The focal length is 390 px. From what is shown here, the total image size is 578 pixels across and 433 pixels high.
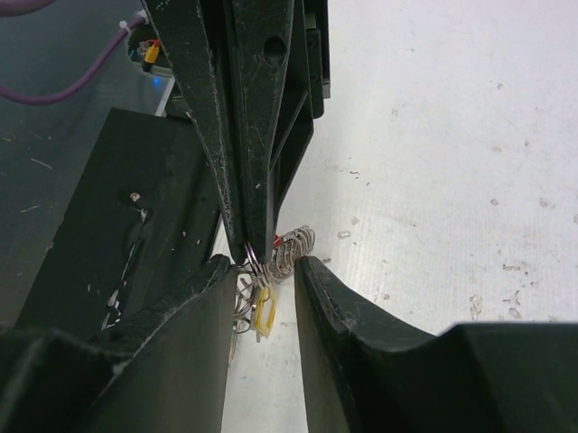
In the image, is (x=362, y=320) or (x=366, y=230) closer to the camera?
(x=362, y=320)

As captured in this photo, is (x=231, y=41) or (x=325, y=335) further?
(x=231, y=41)

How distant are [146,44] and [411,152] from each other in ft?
0.949

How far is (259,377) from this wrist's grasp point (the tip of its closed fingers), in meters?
0.187

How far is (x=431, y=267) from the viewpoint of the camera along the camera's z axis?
1.120ft

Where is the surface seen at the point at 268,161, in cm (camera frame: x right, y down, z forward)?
(-0.8, -2.0, 14.6)

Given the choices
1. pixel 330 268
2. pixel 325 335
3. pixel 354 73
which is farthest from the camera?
pixel 354 73

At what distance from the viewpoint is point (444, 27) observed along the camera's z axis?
443 millimetres

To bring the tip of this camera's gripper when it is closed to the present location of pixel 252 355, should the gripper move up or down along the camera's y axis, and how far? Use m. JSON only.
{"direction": "down", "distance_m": 0.092}

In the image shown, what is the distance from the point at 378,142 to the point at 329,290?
0.998ft

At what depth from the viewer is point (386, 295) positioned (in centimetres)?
33.0

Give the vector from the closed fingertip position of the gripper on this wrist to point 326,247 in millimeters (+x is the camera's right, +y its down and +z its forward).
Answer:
(42, 9, 194)

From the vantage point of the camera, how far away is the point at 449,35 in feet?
1.439

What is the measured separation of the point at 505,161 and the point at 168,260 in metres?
0.328

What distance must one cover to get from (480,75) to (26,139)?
46.6cm

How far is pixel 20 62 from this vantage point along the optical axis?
0.397 metres

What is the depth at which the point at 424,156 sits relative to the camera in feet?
1.250

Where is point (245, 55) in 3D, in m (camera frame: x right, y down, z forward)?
(-0.015, -0.056, 0.134)

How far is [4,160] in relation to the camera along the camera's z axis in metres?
0.356

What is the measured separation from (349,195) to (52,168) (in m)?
0.278

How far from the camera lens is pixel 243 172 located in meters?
0.149

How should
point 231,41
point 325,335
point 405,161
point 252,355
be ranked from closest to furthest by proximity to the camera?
point 325,335, point 231,41, point 252,355, point 405,161

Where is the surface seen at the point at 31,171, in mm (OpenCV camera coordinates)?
(-241, -42, 353)

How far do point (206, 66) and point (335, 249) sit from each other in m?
0.232

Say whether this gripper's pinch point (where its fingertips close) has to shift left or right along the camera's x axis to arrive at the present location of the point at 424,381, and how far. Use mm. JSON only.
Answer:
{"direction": "right", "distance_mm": 23}

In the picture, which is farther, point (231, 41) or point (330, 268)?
point (330, 268)

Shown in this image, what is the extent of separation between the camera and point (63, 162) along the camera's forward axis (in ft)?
1.176
